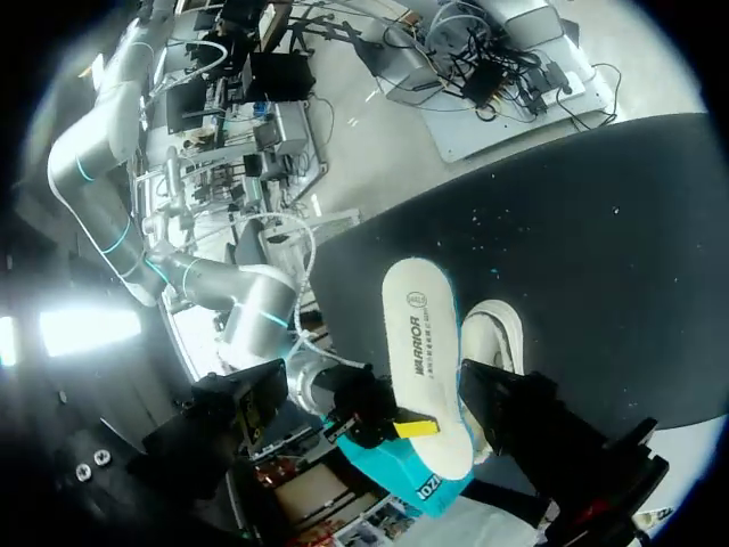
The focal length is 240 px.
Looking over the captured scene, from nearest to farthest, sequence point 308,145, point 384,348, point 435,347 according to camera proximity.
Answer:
point 435,347, point 384,348, point 308,145

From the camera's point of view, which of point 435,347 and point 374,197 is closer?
point 435,347

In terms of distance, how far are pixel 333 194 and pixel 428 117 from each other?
3.383ft

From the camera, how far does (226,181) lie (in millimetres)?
2975

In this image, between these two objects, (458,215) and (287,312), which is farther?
(287,312)

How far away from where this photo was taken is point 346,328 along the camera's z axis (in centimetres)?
62.9

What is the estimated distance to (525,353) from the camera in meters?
0.27

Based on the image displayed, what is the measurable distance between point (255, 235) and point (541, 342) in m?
1.28

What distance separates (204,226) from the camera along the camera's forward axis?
10.525 ft

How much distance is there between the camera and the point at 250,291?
1.110 feet

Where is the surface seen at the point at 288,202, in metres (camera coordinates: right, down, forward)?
(-0.868, -0.809, 2.204)

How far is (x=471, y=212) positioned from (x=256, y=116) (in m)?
2.42

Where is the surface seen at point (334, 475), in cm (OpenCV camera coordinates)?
(-67.1, 315.0, 294.7)

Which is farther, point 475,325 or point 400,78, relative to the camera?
point 400,78

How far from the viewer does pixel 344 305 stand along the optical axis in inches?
23.39

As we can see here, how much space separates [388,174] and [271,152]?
3.901 feet

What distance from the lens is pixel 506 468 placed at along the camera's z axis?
1.133 feet

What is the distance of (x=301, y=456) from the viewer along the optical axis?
10.505ft

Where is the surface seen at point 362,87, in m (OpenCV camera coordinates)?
(-0.079, -1.227, 1.133)

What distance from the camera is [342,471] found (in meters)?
3.05

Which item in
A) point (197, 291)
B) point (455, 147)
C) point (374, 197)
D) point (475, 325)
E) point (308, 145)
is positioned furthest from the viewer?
point (308, 145)

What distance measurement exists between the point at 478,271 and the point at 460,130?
0.81 m

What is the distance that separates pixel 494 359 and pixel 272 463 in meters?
4.34
